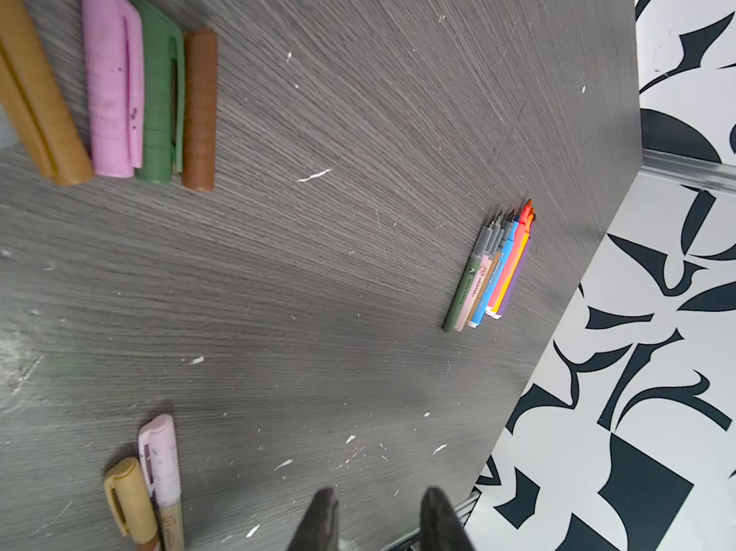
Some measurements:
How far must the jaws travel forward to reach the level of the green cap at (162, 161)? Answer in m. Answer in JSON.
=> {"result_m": 0.097}
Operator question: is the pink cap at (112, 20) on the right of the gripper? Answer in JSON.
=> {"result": false}
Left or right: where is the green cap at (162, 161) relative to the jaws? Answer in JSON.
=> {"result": "left"}
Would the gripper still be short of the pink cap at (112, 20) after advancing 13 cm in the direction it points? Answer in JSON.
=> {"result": false}
